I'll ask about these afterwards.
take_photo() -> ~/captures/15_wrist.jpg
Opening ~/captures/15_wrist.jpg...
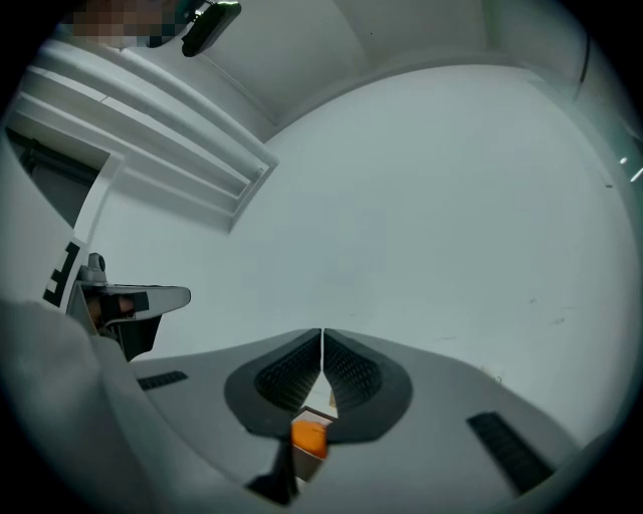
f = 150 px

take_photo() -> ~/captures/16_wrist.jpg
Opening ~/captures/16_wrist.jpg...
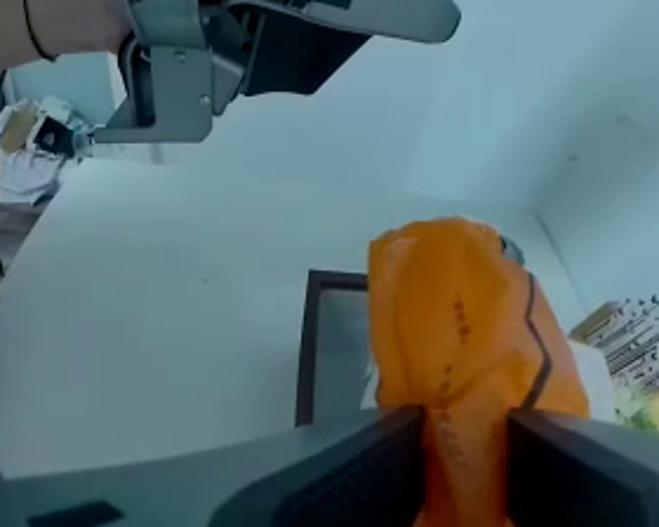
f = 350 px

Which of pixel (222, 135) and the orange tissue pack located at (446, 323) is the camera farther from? pixel (222, 135)
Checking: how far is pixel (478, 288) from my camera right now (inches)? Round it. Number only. 4
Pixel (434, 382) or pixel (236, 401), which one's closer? pixel (434, 382)
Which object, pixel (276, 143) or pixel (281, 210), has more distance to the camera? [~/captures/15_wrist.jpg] pixel (276, 143)
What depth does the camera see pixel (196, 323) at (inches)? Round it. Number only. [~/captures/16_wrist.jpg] 12
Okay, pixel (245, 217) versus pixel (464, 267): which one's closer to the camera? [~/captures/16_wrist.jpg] pixel (464, 267)
